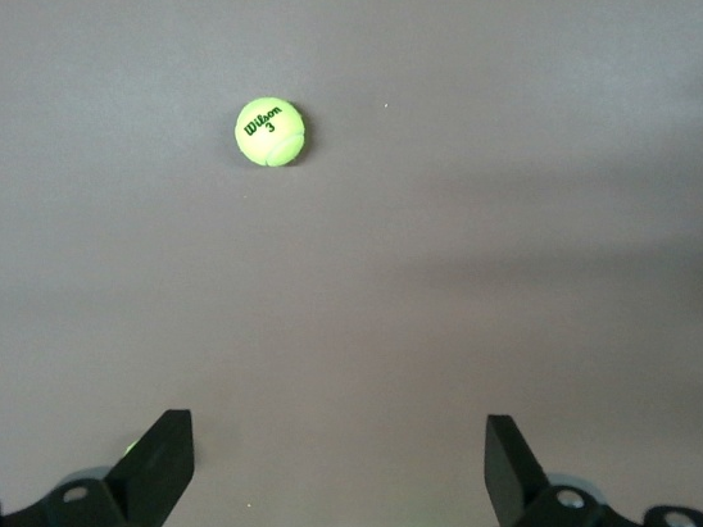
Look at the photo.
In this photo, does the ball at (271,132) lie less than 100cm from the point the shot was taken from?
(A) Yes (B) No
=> (A) Yes
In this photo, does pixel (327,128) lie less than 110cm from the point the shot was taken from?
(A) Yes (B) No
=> (A) Yes
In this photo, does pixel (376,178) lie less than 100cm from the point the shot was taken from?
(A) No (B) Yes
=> (B) Yes
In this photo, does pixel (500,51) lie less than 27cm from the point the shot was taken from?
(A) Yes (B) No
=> (B) No
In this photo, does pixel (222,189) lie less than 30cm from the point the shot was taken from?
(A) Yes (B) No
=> (B) No
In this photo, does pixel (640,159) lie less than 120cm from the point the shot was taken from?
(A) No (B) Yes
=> (B) Yes
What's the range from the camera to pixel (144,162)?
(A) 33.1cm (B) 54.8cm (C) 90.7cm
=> (B) 54.8cm
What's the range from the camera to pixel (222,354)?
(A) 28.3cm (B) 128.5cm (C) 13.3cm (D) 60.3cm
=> (D) 60.3cm
